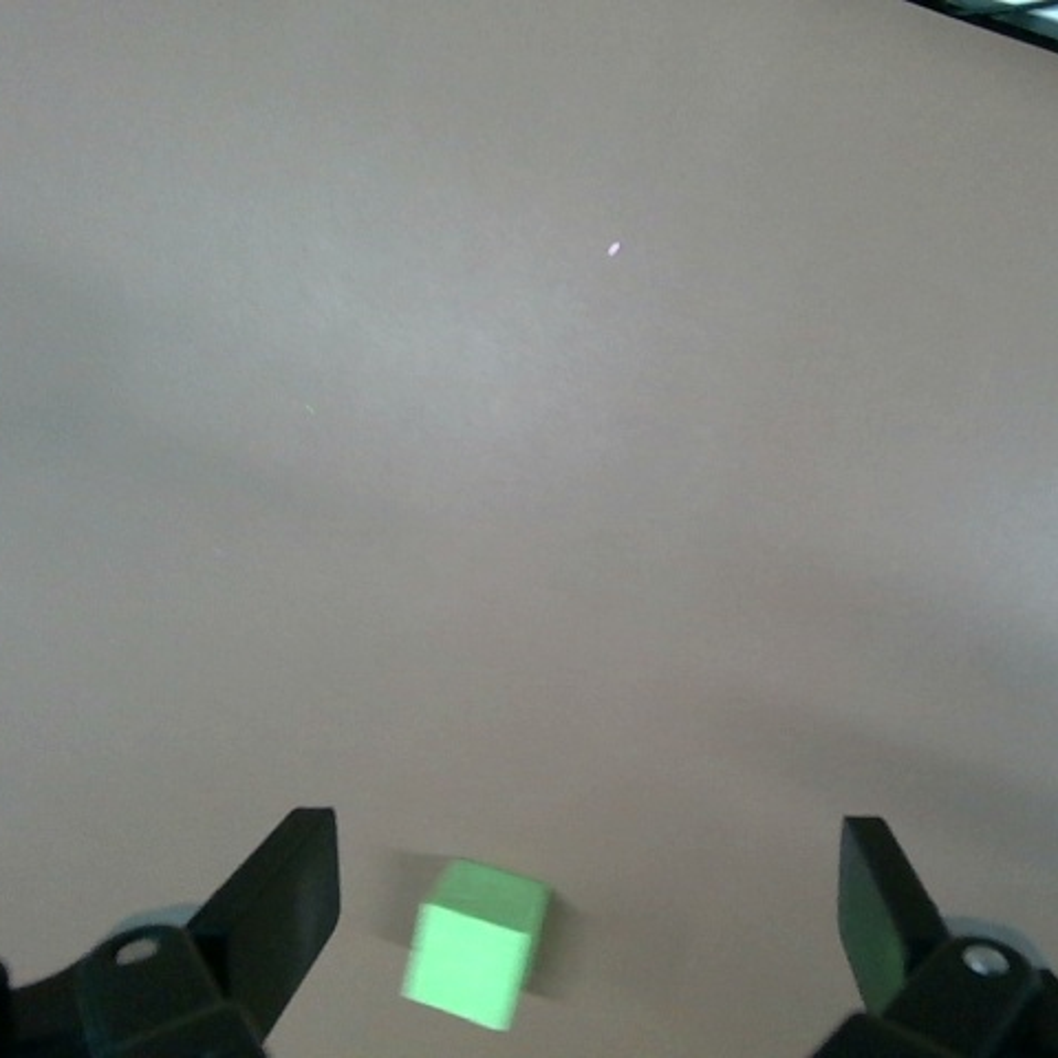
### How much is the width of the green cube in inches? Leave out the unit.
2.7

